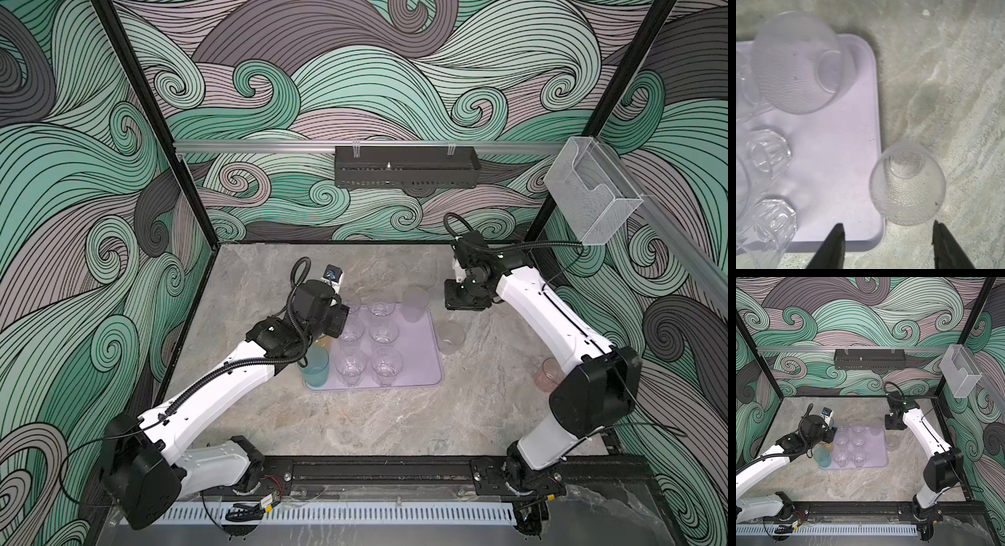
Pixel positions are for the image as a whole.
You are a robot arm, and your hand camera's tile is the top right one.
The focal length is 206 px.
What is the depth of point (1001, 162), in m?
0.267
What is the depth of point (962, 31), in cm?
24.9
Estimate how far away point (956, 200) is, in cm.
27.7
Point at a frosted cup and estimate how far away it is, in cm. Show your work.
Pixel: (796, 64)
Edges: (758, 88), (838, 36)
Size in the image = √((838 − 758)² + (88 − 36)²) = 95 px
Real size ≈ 7.7 cm
Distance = focal length × real size ÷ size in the image = 206 × 7.7 ÷ 95 = 16.7 cm
